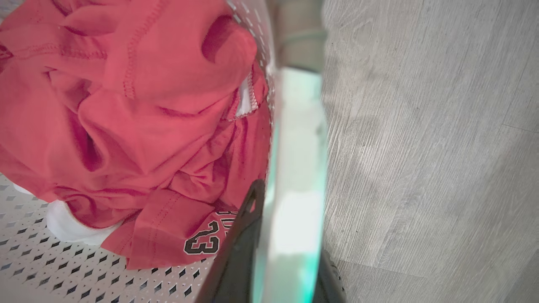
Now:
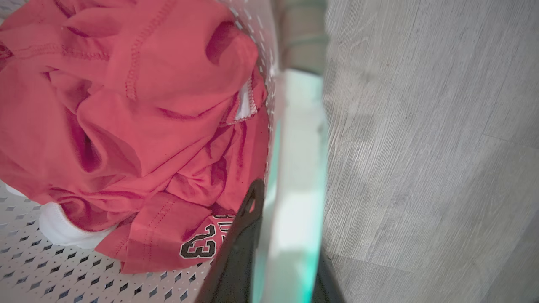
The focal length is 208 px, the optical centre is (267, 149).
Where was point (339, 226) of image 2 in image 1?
[344, 230]
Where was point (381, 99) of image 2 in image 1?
[389, 88]
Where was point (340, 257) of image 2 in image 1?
[346, 263]
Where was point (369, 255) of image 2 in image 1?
[378, 260]
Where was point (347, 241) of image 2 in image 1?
[353, 245]
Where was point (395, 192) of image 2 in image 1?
[406, 191]
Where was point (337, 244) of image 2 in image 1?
[343, 249]
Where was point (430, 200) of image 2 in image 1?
[445, 199]
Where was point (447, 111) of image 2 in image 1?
[463, 100]
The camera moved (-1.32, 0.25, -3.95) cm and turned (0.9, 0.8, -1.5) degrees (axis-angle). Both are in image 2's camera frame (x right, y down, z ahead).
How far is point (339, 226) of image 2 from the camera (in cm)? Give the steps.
Same point in image 1: (344, 230)
Lens distortion: small
With the camera's turn undone = (344, 230) rotated by (-0.9, -0.8, 1.5) degrees = (339, 235)
Disparity in y = 235 - 226 = 9 px, too small to triangulate
Estimated depth ≈ 43.8 cm
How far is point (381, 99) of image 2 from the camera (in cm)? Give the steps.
Same point in image 1: (389, 88)
Lens distortion: small
With the camera's turn undone = (389, 88) rotated by (-0.9, -0.8, 1.5) degrees = (386, 95)
Disparity in x = 386 - 381 = 5 px, too small to triangulate
Estimated depth ≈ 39.3 cm
